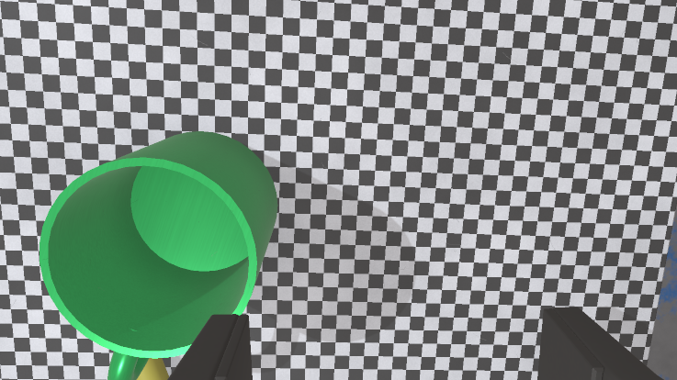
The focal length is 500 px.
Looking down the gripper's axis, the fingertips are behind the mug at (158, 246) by 16.8 centimeters.
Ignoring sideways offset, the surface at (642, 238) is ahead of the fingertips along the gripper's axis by 17.9 centimeters.
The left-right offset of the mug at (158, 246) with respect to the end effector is 10.6 centimeters left.
